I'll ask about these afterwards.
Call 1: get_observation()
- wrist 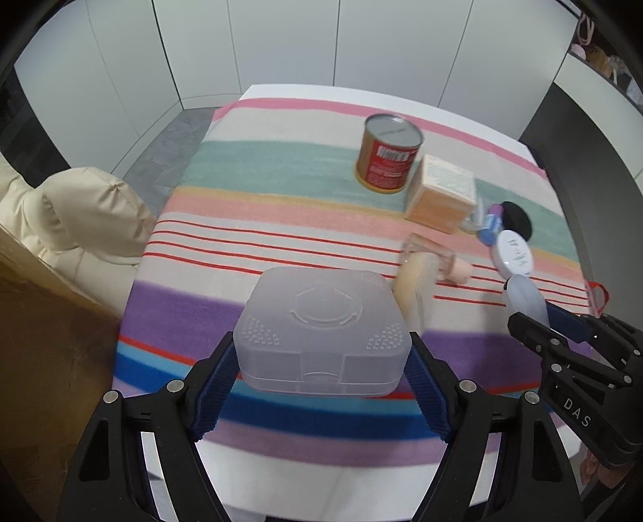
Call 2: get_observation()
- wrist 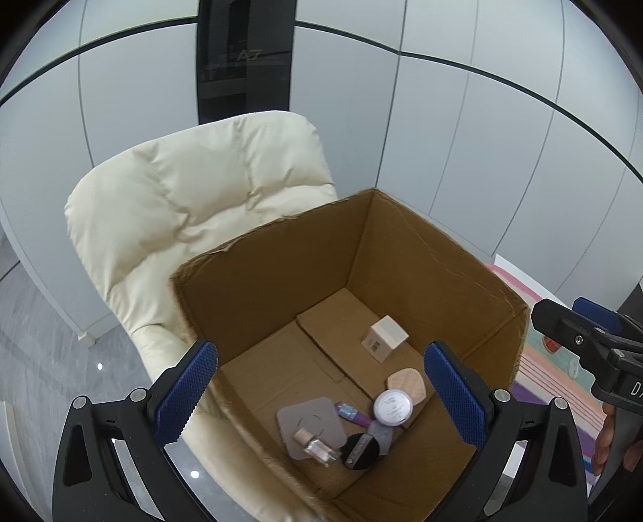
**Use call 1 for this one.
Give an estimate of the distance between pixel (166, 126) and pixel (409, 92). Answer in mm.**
1267 mm

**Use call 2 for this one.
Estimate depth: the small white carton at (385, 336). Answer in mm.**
358 mm

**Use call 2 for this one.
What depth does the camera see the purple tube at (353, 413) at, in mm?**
303 mm

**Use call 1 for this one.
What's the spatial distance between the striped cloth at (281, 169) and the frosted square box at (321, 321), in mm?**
188 mm

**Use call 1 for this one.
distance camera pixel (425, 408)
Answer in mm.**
77 mm

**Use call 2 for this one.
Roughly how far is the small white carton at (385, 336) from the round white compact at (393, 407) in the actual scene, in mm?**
109 mm

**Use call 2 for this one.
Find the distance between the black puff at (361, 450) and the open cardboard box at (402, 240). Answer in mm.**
300 mm

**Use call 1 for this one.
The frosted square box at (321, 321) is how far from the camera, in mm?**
108 mm

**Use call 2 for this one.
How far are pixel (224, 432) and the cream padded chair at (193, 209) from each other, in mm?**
342 mm

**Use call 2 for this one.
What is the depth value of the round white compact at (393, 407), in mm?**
298 mm

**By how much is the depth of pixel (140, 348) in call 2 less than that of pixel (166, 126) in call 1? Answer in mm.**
752 mm

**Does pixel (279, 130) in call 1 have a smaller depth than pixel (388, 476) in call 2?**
no

